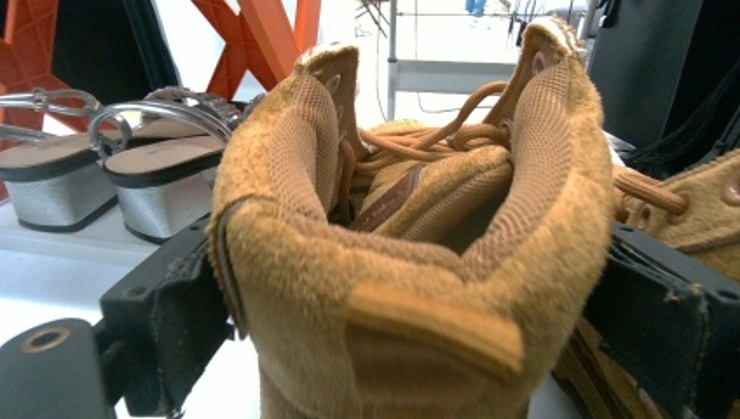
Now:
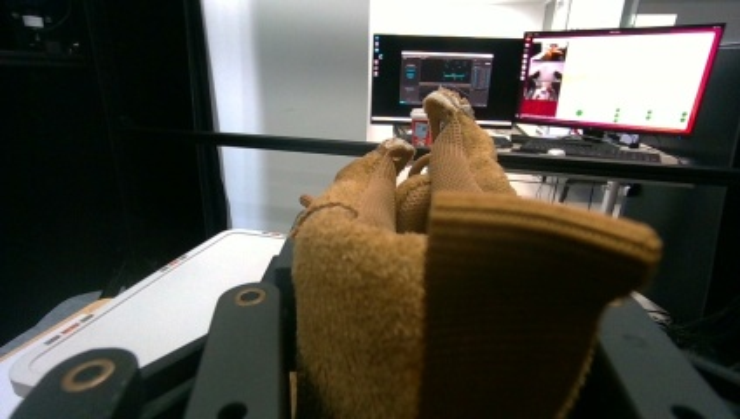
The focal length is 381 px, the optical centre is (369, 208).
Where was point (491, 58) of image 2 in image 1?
out of view
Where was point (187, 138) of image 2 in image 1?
out of view
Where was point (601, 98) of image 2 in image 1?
out of view
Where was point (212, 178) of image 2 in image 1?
[147, 30]
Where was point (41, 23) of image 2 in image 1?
out of view
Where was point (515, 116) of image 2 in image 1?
out of view
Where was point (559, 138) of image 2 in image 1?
out of view
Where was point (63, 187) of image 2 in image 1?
out of view
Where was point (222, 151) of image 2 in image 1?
[155, 0]
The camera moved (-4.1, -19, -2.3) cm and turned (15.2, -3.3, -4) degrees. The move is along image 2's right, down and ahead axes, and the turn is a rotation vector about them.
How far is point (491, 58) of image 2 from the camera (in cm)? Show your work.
Match in image 1: out of view, so can't triangulate
Depth ≈ 151.2 cm
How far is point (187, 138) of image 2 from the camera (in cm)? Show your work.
Match in image 1: out of view, so can't triangulate
Depth ≈ 124.1 cm
